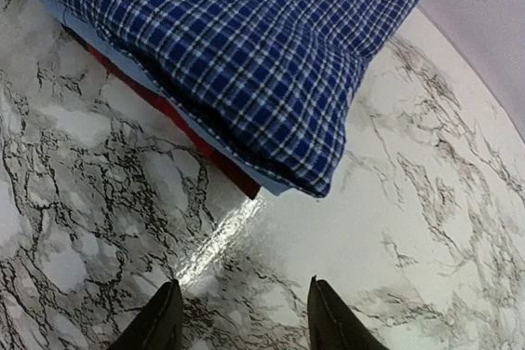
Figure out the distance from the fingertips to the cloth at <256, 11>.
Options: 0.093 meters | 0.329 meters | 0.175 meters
0.093 meters
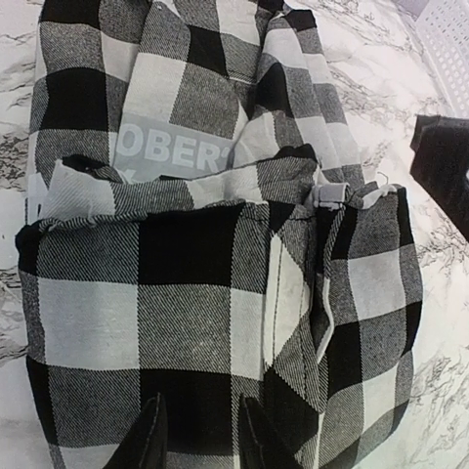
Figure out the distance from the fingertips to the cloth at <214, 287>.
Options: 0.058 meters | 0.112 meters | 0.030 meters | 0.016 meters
0.058 meters
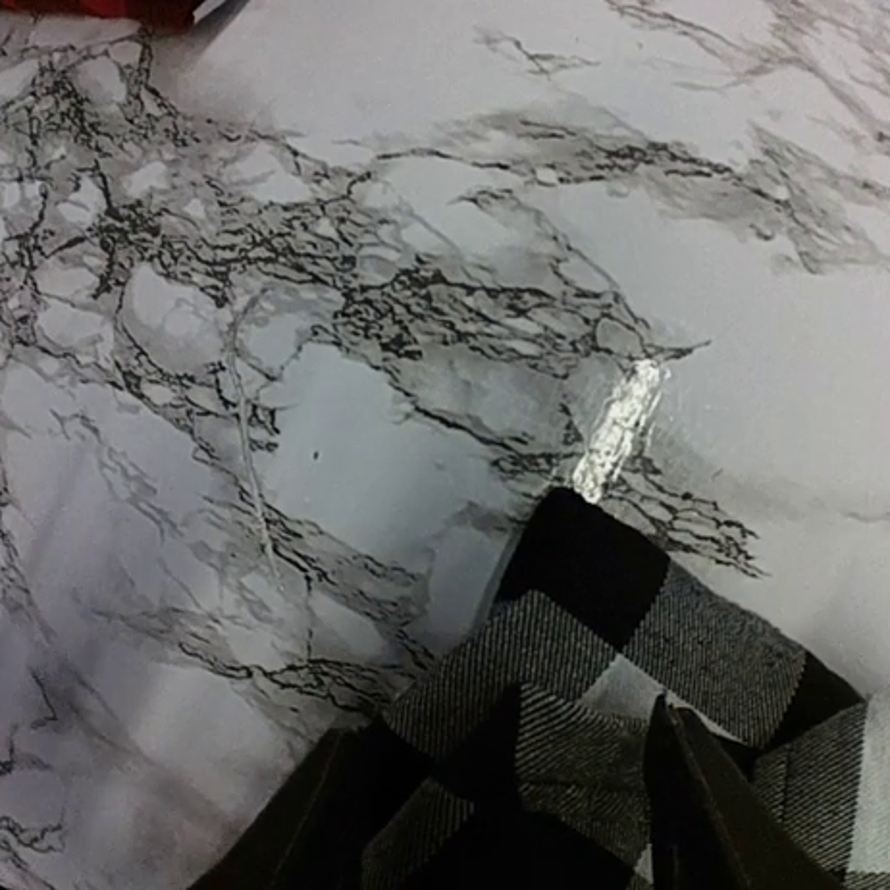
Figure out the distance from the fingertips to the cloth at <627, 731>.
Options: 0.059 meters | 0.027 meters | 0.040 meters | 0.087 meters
0.027 meters
